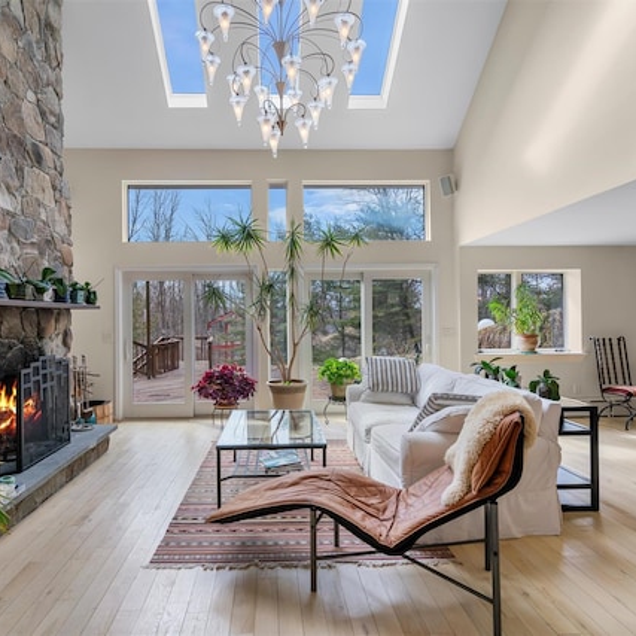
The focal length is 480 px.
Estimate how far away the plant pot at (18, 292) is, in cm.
316.7
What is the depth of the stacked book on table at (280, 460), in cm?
353.0
